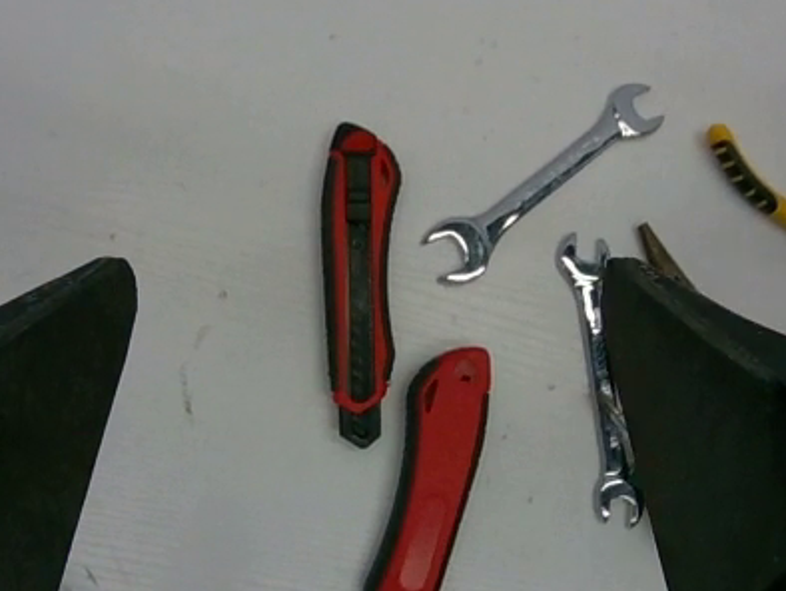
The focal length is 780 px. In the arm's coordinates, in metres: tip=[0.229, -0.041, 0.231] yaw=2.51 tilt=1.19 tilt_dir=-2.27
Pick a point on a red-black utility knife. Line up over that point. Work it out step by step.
Red-black utility knife: pixel (362, 174)
Spot straight below the gripper: (301, 371)
Error right in the picture ~ 0.026 m
Error up in the picture ~ 0.096 m
Picture right, in the arm's axes = (cos(yaw), sin(yaw)) = (cos(2.51), sin(2.51)) = (-0.807, 0.590)
Picture up, in the arm's axes = (-sin(yaw), cos(yaw)) = (-0.590, -0.807)
Move = error right * picture right + error up * picture up = 0.026 * (-0.807, 0.590) + 0.096 * (-0.590, -0.807) = (-0.078, -0.062) m
Goal = tip + move = (0.229, -0.041) + (-0.078, -0.062) = (0.151, -0.103) m
Length of the move = sqrt((-0.078)**2 + (-0.062)**2) = 0.100 m
Already lined up (within 0.02 m)? 0.100 >= 0.02, so no
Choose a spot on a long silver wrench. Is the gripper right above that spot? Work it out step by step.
Long silver wrench: pixel (477, 234)
Spot straight below the gripper: (301, 371)
Error right in the picture ~ 0.089 m
Error up in the picture ~ 0.071 m
Picture right, in the arm's axes = (cos(yaw), sin(yaw)) = (cos(2.51), sin(2.51)) = (-0.807, 0.590)
Picture up, in the arm's axes = (-sin(yaw), cos(yaw)) = (-0.590, -0.807)
Move = error right * picture right + error up * picture up = 0.089 * (-0.807, 0.590) + 0.071 * (-0.590, -0.807) = (-0.114, -0.005) m
Goal = tip + move = (0.229, -0.041) + (-0.114, -0.005) = (0.115, -0.046) m
Length of the move = sqrt((-0.114)**2 + (-0.005)**2) = 0.114 m
Lined up (within 0.02 m)? 0.114 >= 0.02, so no
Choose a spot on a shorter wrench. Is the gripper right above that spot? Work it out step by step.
Shorter wrench: pixel (583, 274)
Spot straight below the gripper: (301, 371)
Error right in the picture ~ 0.148 m
Error up in the picture ~ 0.053 m
Picture right, in the arm's axes = (cos(yaw), sin(yaw)) = (cos(2.51), sin(2.51)) = (-0.807, 0.590)
Picture up, in the arm's axes = (-sin(yaw), cos(yaw)) = (-0.590, -0.807)
Move = error right * picture right + error up * picture up = 0.148 * (-0.807, 0.590) + 0.053 * (-0.590, -0.807) = (-0.151, 0.045) m
Goal = tip + move = (0.229, -0.041) + (-0.151, 0.045) = (0.078, 0.004) m
Length of the move = sqrt((-0.151)**2 + 0.045**2) = 0.158 m
Lined up (within 0.02 m)? 0.158 >= 0.02, so no
